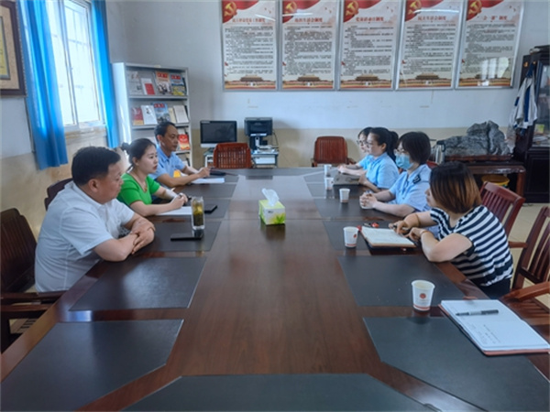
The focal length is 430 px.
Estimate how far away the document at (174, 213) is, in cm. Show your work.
Opposite edges: (158, 214), (191, 213)
Actual span ~ 21.7 cm
Apparent span = sqrt((191 - 158)**2 + (214 - 213)**2) = 33 px
Depth = focal length * actual span / apparent span = 430 * 21.7 / 33 = 282.8 cm
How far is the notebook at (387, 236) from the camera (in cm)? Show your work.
Opposite edges: (362, 236), (412, 241)
Actual span ~ 26.2 cm
Apparent span = sqrt((412 - 362)**2 + (241 - 236)**2) = 50 px
Depth = focal length * actual span / apparent span = 430 * 26.2 / 50 = 225.3 cm
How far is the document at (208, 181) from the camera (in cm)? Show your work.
Opposite edges: (191, 182), (224, 180)
Actual span ~ 30.1 cm
Apparent span = sqrt((224 - 191)**2 + (182 - 180)**2) = 33 px
Depth = focal length * actual span / apparent span = 430 * 30.1 / 33 = 392.2 cm
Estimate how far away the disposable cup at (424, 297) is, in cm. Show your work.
Opposite edges: (422, 279), (422, 311)
Actual span ~ 11.0 cm
Apparent span = 311 - 279 = 32 px
Depth = focal length * actual span / apparent span = 430 * 11.0 / 32 = 147.8 cm
